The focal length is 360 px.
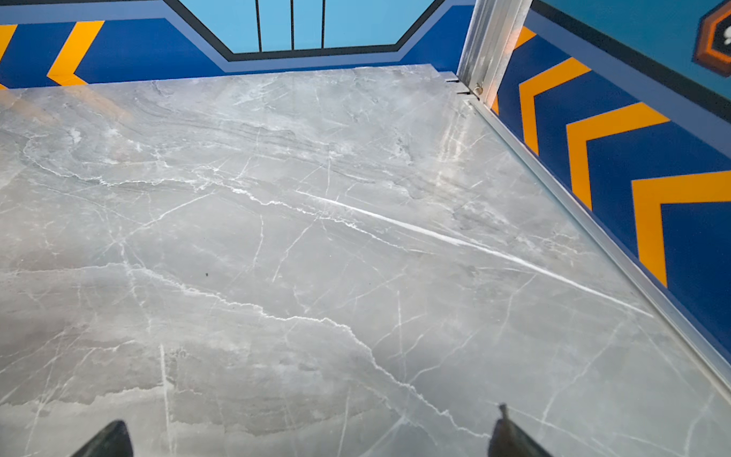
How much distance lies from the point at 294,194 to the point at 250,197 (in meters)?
0.034

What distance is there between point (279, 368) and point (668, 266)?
0.306 m

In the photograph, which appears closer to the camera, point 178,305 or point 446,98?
point 178,305

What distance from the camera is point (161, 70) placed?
1.268ft

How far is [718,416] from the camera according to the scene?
202 mm

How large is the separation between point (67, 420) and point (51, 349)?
4.1cm

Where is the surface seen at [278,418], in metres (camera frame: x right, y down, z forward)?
(-0.042, 0.084, 0.165)

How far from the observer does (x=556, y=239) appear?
0.272 meters

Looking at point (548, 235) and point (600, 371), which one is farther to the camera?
point (548, 235)

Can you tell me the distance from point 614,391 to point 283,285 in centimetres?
17.9

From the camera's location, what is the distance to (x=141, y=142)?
0.291 m

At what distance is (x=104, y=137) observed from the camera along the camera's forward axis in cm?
29.0

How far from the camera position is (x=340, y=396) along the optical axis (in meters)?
0.176

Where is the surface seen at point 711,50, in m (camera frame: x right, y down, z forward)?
(0.223, -0.109, 0.277)

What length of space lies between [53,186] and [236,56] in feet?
0.791

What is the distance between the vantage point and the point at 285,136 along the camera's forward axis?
32.1 centimetres

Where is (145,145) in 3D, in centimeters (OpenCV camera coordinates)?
(-19.2, -6.8, 28.8)

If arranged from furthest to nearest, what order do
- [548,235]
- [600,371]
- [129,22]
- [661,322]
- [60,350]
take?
[129,22], [548,235], [661,322], [600,371], [60,350]

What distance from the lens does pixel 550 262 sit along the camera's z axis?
0.841ft

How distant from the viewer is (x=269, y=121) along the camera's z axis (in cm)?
33.6

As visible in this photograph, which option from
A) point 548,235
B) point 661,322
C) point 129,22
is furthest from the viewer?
point 129,22

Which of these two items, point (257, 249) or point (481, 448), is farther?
point (257, 249)

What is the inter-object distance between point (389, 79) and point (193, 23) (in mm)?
226
